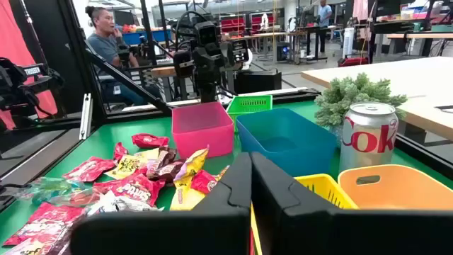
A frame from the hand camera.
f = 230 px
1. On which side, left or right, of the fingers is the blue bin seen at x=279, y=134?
right
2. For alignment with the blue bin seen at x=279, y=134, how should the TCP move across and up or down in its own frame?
right 114 millimeters; down 148 millimeters
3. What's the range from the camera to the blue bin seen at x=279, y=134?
539 millimeters
